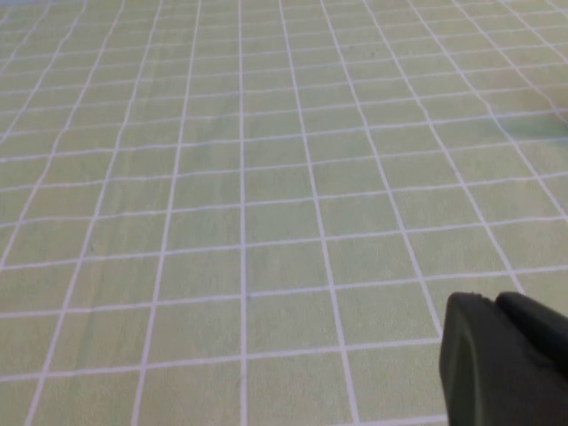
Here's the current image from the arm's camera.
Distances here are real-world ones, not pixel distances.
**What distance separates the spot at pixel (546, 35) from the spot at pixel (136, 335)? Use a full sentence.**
Between the spot at pixel (546, 35) and the spot at pixel (136, 335), the distance is 48.3 centimeters.

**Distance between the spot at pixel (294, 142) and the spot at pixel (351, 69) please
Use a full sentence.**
From the spot at pixel (294, 142) to the spot at pixel (351, 69) it is 13.4 centimeters.

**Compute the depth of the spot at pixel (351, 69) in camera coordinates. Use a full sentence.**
From the viewpoint of this photo, the spot at pixel (351, 69) is 51.2 centimeters away.

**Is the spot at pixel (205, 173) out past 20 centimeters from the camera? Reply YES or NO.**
YES

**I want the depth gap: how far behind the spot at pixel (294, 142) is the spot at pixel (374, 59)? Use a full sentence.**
The spot at pixel (374, 59) is more remote from the camera than the spot at pixel (294, 142) by 10.0 centimeters.

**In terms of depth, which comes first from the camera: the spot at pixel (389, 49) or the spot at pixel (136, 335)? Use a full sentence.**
In this photo, of the spot at pixel (389, 49) and the spot at pixel (136, 335), the one closer to the camera is the spot at pixel (136, 335).

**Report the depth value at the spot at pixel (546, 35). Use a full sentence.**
The distance between the camera and the spot at pixel (546, 35) comes out to 53.2 centimeters.

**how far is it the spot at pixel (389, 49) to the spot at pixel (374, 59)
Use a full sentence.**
The distance from the spot at pixel (389, 49) to the spot at pixel (374, 59) is 2.7 centimeters.

